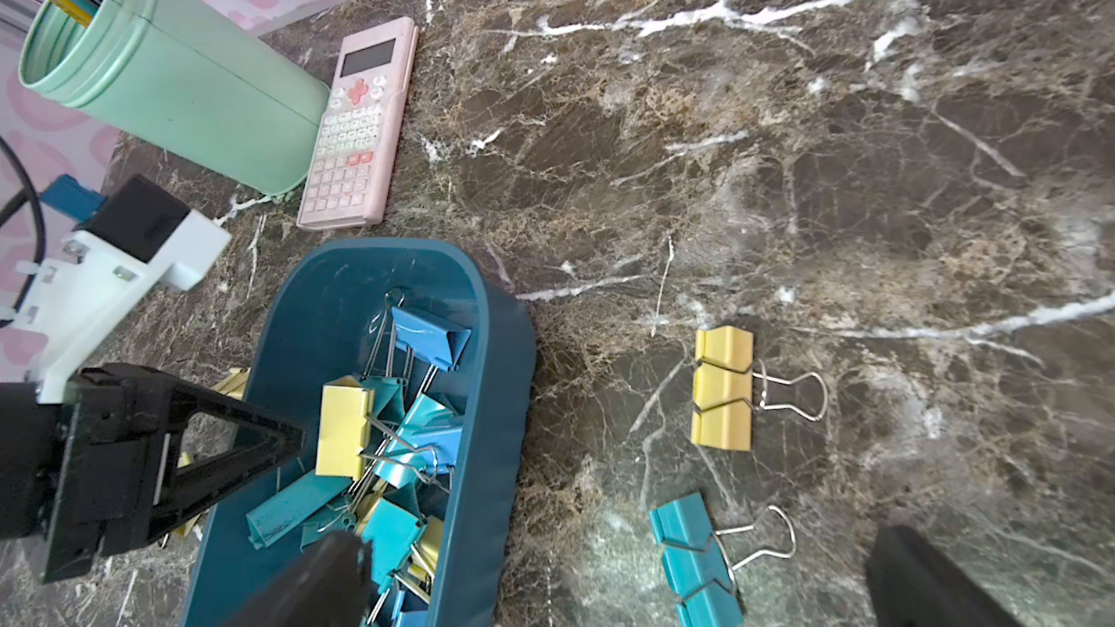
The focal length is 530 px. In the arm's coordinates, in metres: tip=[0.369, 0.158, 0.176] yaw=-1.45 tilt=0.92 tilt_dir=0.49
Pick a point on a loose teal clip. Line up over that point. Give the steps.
Loose teal clip: pixel (694, 567)
Spot straight below the gripper: (768, 519)
Offset right in the picture ≈ -0.028 m
Offset up in the picture ≈ -0.017 m
Picture right, in the arm's axes = (cos(yaw), sin(yaw)) = (cos(-1.45), sin(-1.45)) = (0.121, -0.993)
Picture up, in the arm's axes = (-sin(yaw), cos(yaw)) = (0.993, 0.121)
Move = offset right * picture right + offset up * picture up = -0.028 * (0.121, -0.993) + (-0.017) * (0.993, 0.121) = (-0.020, 0.026) m
Goal = tip + move = (0.369, 0.158) + (-0.020, 0.026) = (0.349, 0.184) m
Distance to move = sqrt((-0.020)^2 + 0.026^2) = 0.033 m
Already lined up (within 0.02 m)? 0.033 >= 0.02, so no
